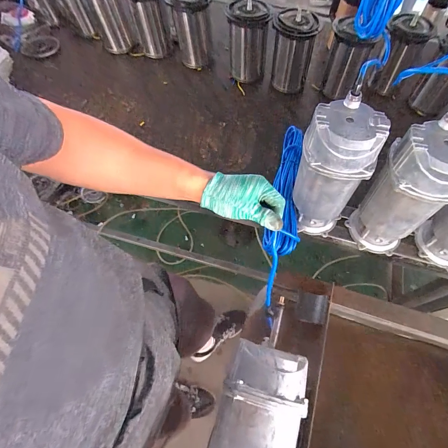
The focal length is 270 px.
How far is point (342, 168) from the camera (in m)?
0.503
